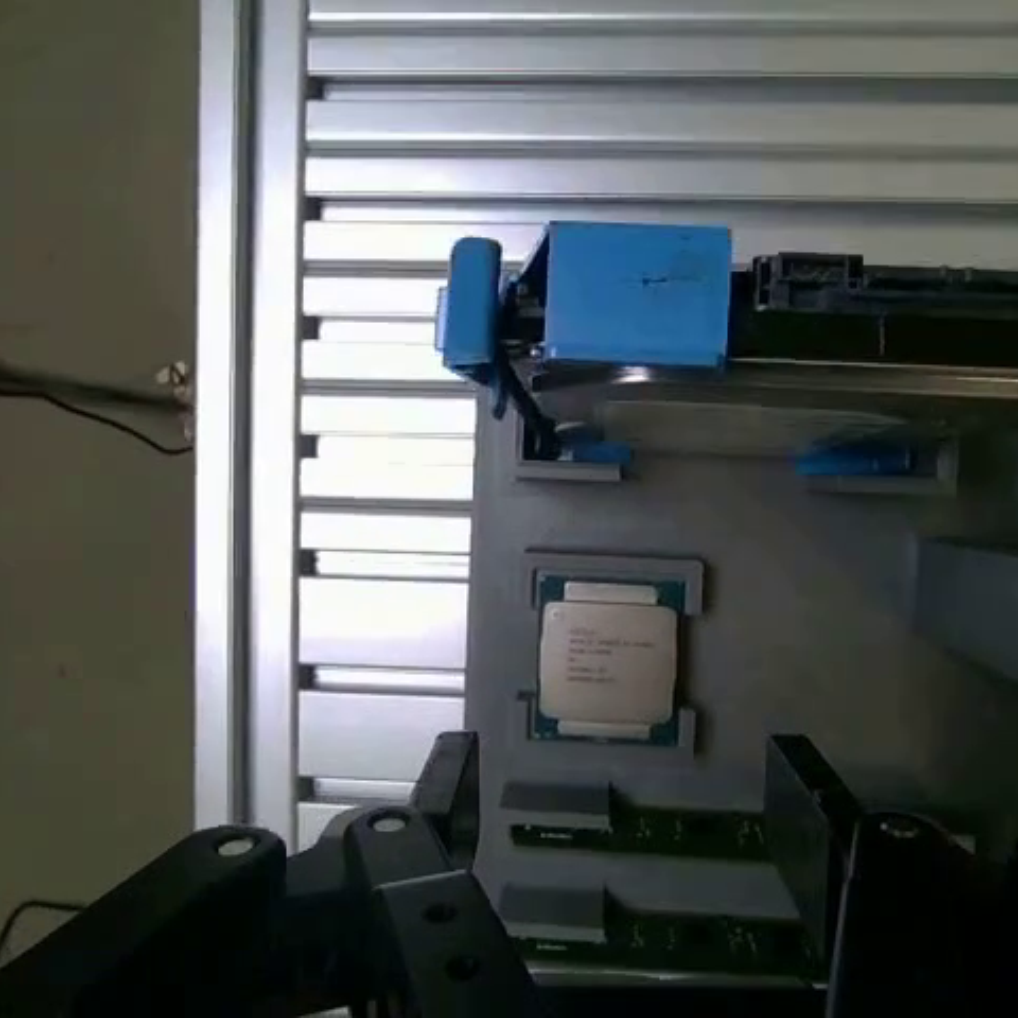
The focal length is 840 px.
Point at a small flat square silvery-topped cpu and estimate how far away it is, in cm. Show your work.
Location: (607, 660)
Endpoints: (539, 669), (677, 669)
Size in the image = 677 − 539 = 138 px
Physical size ≈ 4.3 cm
Depth = focal length × physical size / size in the image = 840 × 4.3 / 138 = 26.2 cm
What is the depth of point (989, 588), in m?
0.211
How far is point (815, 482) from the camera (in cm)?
26.3
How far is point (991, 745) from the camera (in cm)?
26.5
